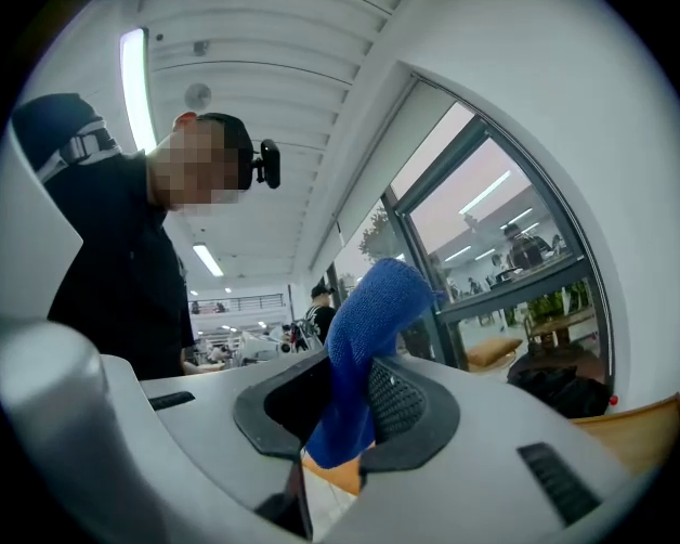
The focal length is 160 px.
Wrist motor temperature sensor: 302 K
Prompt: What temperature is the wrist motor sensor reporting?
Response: The wrist motor sensor reports 302 K.

Prompt: Please give distance of the spot at pixel (442,247) from the blue cloth at (364,331).
Response: Roughly 1.05 meters

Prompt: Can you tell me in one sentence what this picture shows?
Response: A fisheye view shows a gripper with a blue cloth between its dark jaws in a bright white room, with a person in dark clothes leaning in on the left and large windows on the right.

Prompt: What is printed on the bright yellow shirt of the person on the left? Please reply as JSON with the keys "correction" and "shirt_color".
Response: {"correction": "The shirt of the person on the left is not yellow; it is black.", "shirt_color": "black"}

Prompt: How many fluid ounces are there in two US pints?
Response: Two US pints are 32 US fluid ounces.

Prompt: Depth check: which is nearer the camera, the blue cloth at (364,331) or the spot at pixel (453,242)?
Response: The blue cloth at (364,331)

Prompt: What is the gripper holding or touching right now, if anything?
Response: A blue cloth.

